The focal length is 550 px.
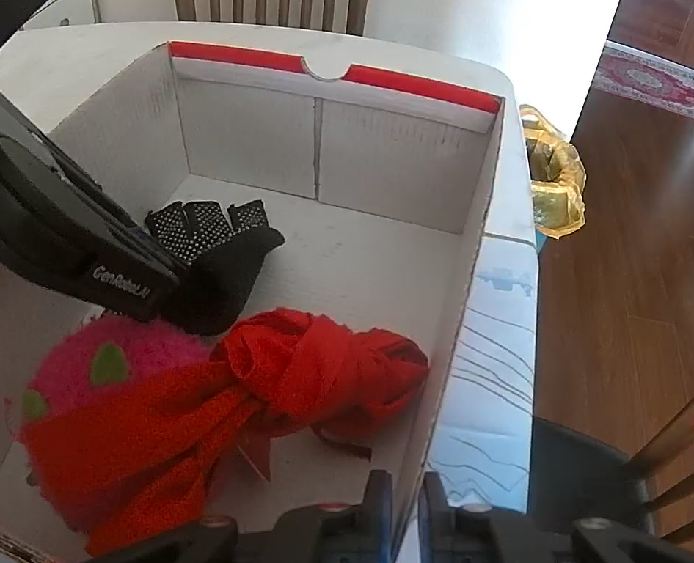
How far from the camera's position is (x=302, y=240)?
34.4cm

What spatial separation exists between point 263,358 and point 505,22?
120.2cm

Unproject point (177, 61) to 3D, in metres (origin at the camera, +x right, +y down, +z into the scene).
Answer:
(-0.107, -0.139, 0.311)

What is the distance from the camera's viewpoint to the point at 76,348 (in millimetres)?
212

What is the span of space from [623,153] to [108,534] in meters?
2.077

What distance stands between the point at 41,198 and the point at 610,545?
149 mm

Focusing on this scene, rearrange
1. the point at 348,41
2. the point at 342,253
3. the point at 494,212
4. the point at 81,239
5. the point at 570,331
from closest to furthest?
the point at 81,239, the point at 494,212, the point at 342,253, the point at 348,41, the point at 570,331

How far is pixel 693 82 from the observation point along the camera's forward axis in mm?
2366

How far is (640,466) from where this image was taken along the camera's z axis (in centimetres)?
58.4

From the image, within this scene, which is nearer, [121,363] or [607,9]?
[121,363]

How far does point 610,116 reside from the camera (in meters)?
2.015

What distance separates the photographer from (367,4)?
46.52 inches

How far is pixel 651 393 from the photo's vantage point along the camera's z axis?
3.753 ft

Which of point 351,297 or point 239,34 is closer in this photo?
point 351,297

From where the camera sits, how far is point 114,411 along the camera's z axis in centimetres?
18.9

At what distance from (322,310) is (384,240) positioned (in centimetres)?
6.8

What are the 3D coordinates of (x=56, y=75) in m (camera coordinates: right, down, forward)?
(-0.326, -0.237, 0.519)

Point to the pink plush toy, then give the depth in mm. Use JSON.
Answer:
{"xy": [125, 361], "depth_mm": 206}
